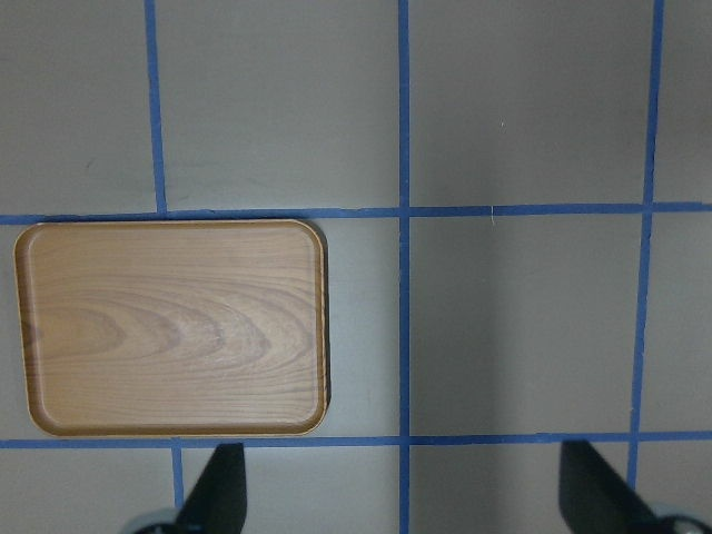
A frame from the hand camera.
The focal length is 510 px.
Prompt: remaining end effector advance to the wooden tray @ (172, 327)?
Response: 14.4 in

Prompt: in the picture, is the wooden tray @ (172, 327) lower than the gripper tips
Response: no

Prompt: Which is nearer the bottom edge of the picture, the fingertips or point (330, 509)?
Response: point (330, 509)

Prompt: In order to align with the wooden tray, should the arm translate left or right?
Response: left

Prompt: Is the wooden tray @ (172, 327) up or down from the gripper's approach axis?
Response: down

